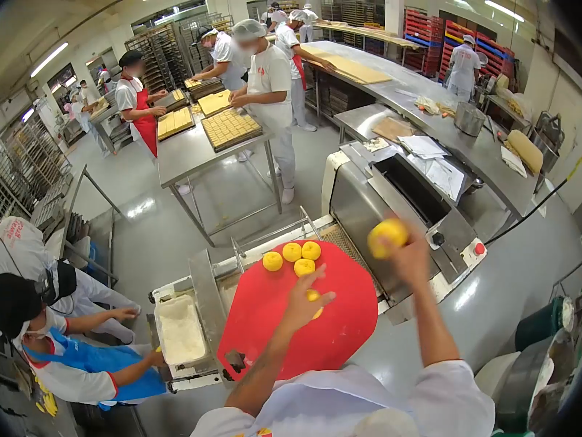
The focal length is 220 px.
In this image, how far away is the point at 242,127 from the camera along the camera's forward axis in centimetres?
123.4

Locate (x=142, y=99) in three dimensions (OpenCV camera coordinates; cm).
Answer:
(-123.9, -100.2, 137.9)

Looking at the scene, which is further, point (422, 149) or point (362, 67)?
point (362, 67)

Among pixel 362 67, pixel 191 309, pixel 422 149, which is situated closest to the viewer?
pixel 191 309

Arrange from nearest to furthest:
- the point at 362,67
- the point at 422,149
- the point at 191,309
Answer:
1. the point at 191,309
2. the point at 422,149
3. the point at 362,67

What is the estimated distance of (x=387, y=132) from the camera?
4.120 feet

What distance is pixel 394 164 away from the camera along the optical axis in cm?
70.5

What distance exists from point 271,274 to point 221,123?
3.562 ft

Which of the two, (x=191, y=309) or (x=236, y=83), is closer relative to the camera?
(x=191, y=309)

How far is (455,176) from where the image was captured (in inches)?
39.22

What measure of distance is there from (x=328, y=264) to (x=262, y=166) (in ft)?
5.01

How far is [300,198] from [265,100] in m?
1.08

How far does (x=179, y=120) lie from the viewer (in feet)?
4.69

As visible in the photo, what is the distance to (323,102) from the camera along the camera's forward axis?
2192 millimetres

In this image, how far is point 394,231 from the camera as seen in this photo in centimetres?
38.1

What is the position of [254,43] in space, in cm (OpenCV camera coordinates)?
(-21.2, -109.4, 107.3)

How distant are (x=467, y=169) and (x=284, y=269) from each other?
4.221 feet

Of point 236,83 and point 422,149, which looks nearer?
point 422,149

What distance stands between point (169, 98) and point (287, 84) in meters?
1.06

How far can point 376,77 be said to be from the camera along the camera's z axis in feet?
5.06

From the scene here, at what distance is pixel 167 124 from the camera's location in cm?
137.2

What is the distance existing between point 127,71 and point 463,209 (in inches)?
127.85

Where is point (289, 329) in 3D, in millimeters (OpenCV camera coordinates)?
(-1, 231, 424)
